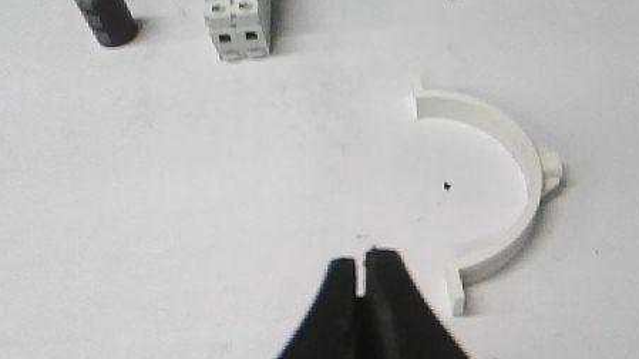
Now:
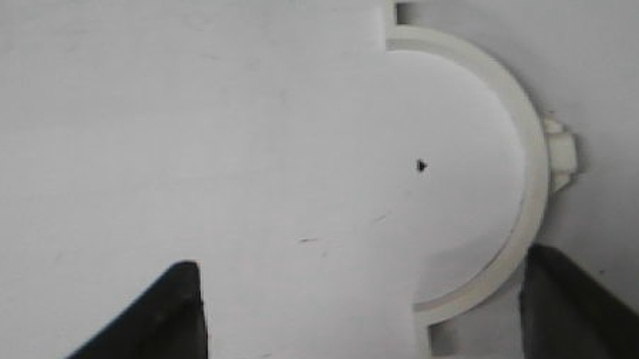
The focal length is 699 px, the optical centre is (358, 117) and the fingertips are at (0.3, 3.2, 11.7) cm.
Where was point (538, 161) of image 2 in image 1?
[534, 171]
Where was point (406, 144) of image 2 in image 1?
[435, 174]
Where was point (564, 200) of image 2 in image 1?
[558, 205]
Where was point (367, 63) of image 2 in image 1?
[404, 127]
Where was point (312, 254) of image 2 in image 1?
[364, 245]
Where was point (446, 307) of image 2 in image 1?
[471, 255]
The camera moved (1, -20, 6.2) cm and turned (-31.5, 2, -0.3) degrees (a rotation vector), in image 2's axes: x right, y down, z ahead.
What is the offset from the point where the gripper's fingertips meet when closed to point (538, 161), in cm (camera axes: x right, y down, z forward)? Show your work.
Match in image 1: (534, 171)
Lens distortion: small
With the camera's turn undone = (534, 171) rotated by (31.5, -2, 0.3) degrees = (528, -238)
Disparity in y = -238 − 161 = -399 px
Pixels from centre = -238 − 117 = -355 px
Depth = (focal length × move down − pixels from centre × move ahead) / disparity = (699 × (-20) − (-355) × 6.2) / (-399) = (-13980 − (-2201)) / (-399) = -11779 / (-399) = 29.5 cm
Right of the camera = (x − centre x) × depth / focal length = (538 − 358) × 29.5 / 699 = 7.6 cm
Down from the camera = (y − centre y) × depth / focal length = (161 − 117) × 29.5 / 699 = 1.9 cm
From the fingertips = (right, down, depth) − fingertips = (7.6, 1.9, 29.5) − (0.3, 3.2, 11.7) = (7.3, -1.3, 17.8) cm
Would the fingertips close on that exact spot? no
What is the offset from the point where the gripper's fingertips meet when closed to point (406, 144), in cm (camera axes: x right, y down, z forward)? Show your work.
Match in image 1: (435, 174)
Lens distortion: small
With the camera's turn undone = (435, 174) rotated by (31.5, -2, 0.3) degrees = (418, -236)
Disparity in y = -236 − 144 = -380 px
Pixels from centre = -236 − 117 = -353 px
Depth = (focal length × move down − pixels from centre × move ahead) / disparity = (699 × (-20) − (-353) × 6.2) / (-380) = (-13980 − (-2188.6)) / (-380) = -11791.4 / (-380) = 31.0 cm
Right of the camera = (x − centre x) × depth / focal length = (406 − 358) × 31.0 / 699 = 2.1 cm
Down from the camera = (y − centre y) × depth / focal length = (144 − 117) × 31.0 / 699 = 1.2 cm
From the fingertips = (right, down, depth) − fingertips = (2.1, 1.2, 31.0) − (0.3, 3.2, 11.7) = (1.8, -2.0, 19.3) cm
Would the fingertips close on that exact spot? no
